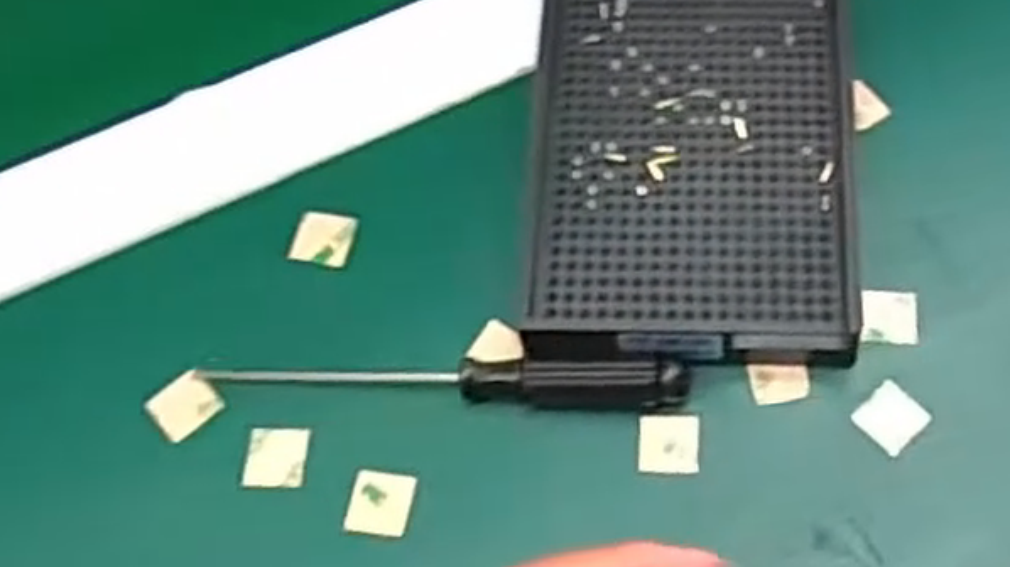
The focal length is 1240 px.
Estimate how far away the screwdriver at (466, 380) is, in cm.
33.0
